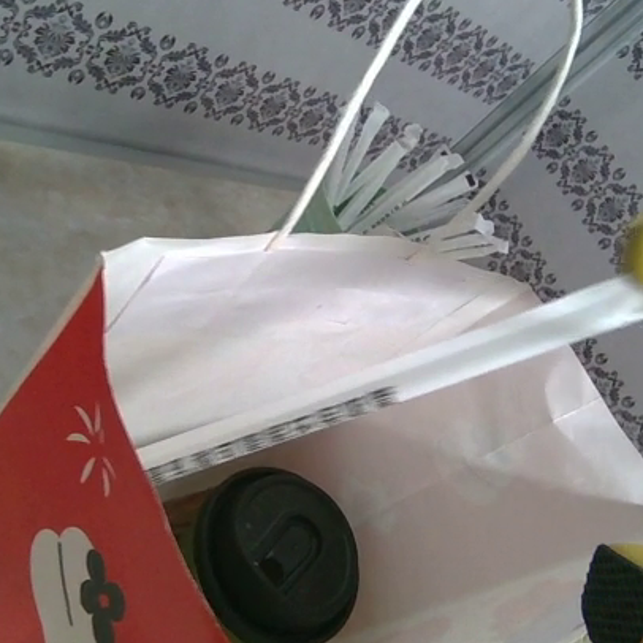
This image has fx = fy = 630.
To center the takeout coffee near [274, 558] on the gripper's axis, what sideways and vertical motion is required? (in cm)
Left: 0.2cm; down: 14.3cm.

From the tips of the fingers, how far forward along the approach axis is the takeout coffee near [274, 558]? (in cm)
14.5cm.

